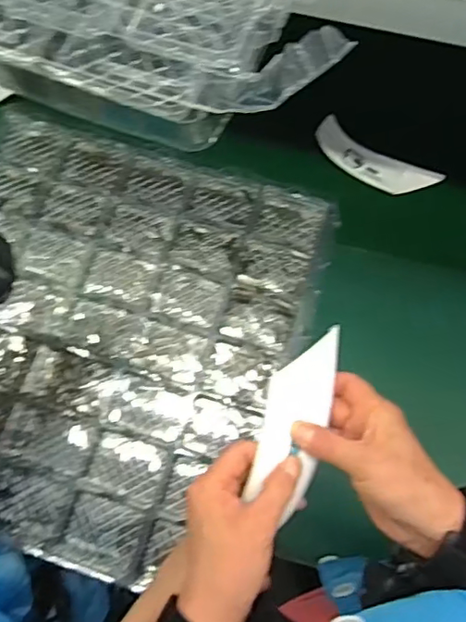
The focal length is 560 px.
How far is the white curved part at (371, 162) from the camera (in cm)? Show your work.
Opposite edges: (321, 121), (438, 184)
True span ≈ 18.9 cm
Span in pixels = √((438 - 321)² + (184 - 121)²) = 133 px
Depth = focal length × true span / span in pixels = 560 × 18.9 / 133 = 79.6 cm
